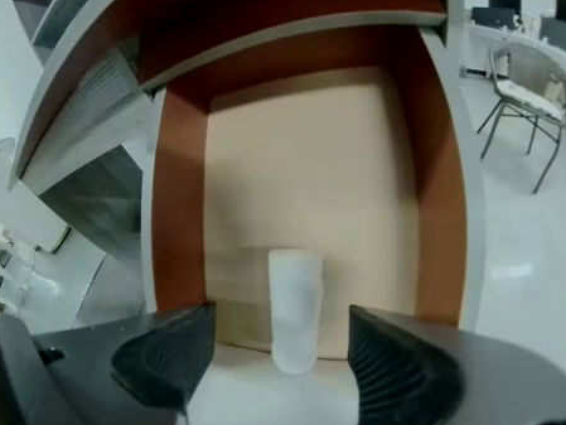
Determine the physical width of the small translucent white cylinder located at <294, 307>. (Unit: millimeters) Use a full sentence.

To fit around the small translucent white cylinder located at <294, 307>, the fingers should spread 29 millimeters.

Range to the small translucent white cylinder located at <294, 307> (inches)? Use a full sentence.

Looking through the camera, the small translucent white cylinder located at <294, 307> is about 3.9 inches away.

